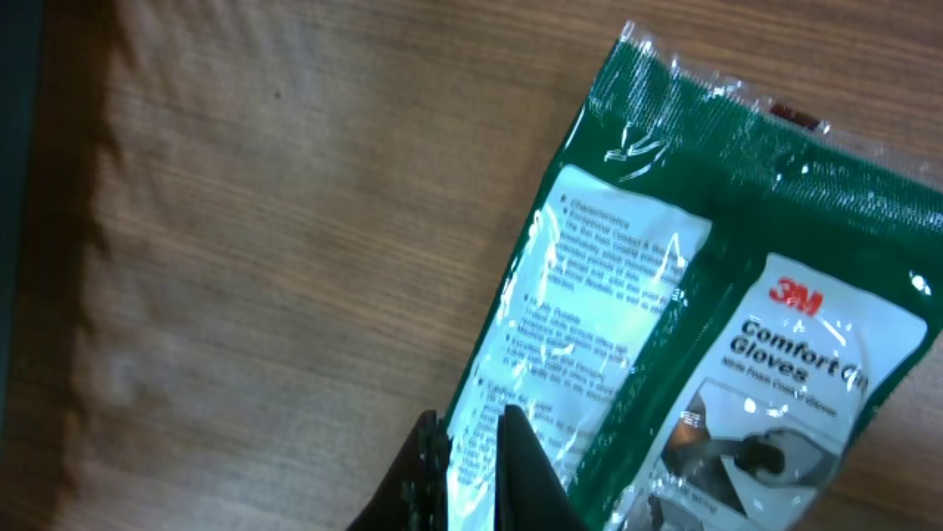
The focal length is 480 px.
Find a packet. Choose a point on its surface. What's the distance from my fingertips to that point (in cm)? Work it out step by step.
Where the fingertips would meet: pixel (468, 435), depth: about 9.5 cm
Packet: pixel (712, 325), depth: about 15.7 cm
Ahead = object depth - fingertip depth = 15.7 - 9.5 = 6.2 cm
Right of the fingertips: about 8.0 cm
Down from the fingertips: about -1.4 cm
Total distance = sqrt(ahead^2 + right^2 + down^2) = sqrt(6.2^2 + 8.0^2 + (-1.4)^2) = 10.2 cm
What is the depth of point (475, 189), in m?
0.172
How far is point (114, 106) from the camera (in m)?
0.179
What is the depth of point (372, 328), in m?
0.183
